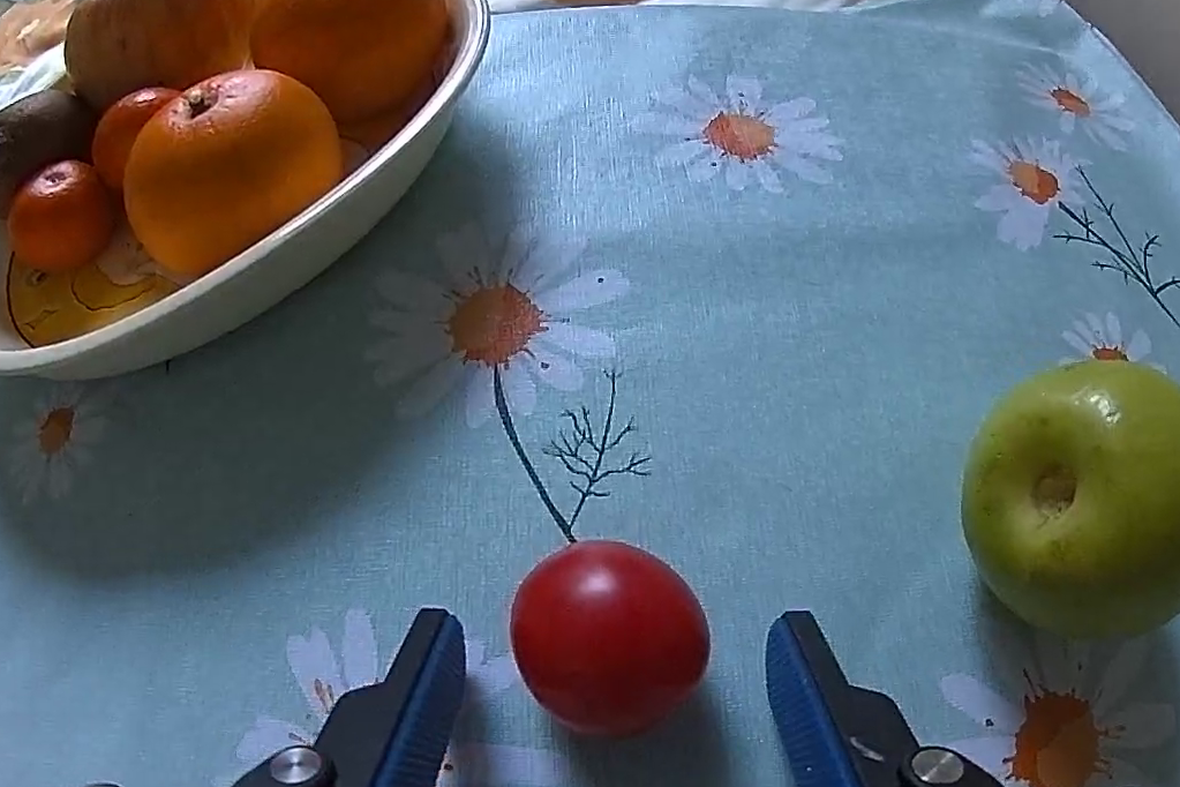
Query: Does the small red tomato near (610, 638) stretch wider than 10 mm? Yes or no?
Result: Yes.
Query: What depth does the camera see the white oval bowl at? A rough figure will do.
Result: ~121 mm.
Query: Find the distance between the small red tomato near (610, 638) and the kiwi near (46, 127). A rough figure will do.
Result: ~222 mm.
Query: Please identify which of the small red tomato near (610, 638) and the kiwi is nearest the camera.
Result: The small red tomato.
